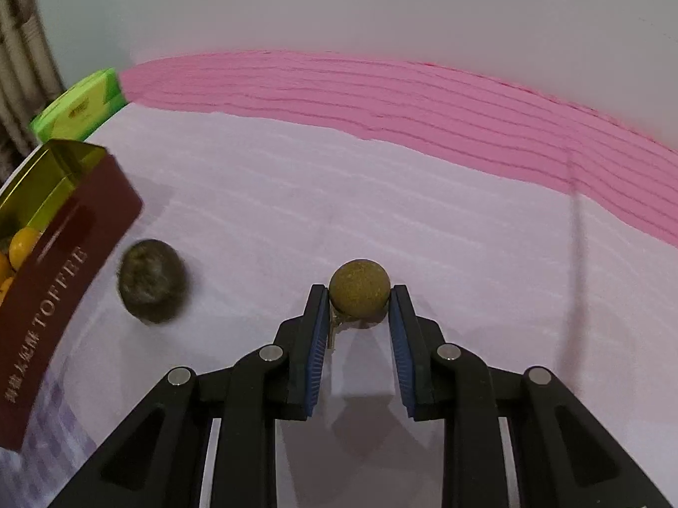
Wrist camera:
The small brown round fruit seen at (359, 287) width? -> 24 mm
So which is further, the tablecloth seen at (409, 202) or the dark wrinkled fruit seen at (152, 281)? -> the tablecloth
